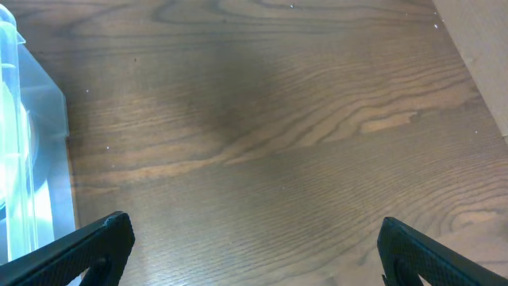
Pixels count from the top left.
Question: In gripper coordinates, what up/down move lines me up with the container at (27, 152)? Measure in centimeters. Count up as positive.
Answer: -2.3

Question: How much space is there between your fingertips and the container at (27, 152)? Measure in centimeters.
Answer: 21.6

